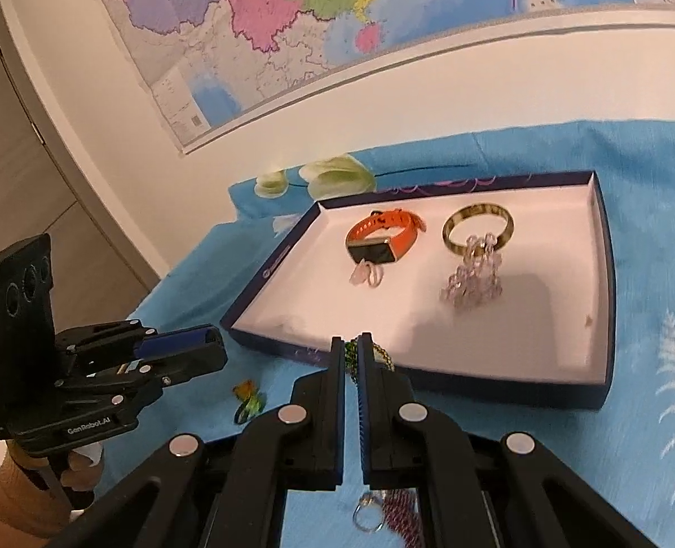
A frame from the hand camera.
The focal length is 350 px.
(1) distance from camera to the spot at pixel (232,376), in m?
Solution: It's roughly 0.284 m from the lens.
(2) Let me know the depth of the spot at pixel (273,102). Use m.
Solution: 0.437 m from the camera.
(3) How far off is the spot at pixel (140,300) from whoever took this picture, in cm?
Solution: Roughly 124.8 cm.
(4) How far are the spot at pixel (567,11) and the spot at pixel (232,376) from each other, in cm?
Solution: They're about 43.7 cm apart.
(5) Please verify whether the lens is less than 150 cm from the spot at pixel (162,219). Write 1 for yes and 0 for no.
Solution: 1
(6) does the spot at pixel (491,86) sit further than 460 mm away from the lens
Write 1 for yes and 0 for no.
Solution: 0
